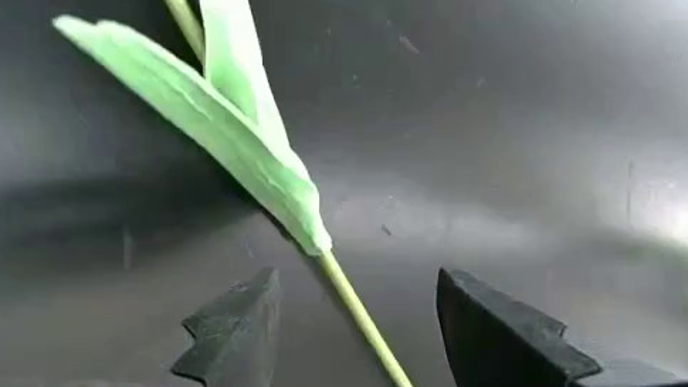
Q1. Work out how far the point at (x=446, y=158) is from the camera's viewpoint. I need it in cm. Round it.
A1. It's roughly 18 centimetres from the lens.

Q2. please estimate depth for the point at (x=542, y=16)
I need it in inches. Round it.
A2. The depth is 8 inches.

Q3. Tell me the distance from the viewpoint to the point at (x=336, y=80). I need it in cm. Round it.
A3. I'd estimate 15 centimetres.

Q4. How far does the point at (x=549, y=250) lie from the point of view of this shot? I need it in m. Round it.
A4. Roughly 0.22 metres.

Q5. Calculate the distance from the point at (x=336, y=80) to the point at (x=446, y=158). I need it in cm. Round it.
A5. It comes to 6 centimetres.

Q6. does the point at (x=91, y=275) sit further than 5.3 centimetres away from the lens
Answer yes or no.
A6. yes

